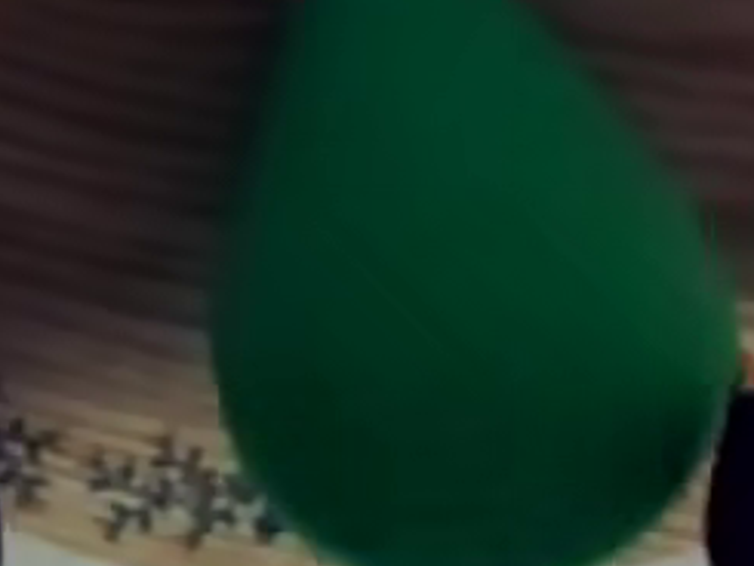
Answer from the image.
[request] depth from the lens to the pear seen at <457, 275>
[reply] Around 0.126 m.
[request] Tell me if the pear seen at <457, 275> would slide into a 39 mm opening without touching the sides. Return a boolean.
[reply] false
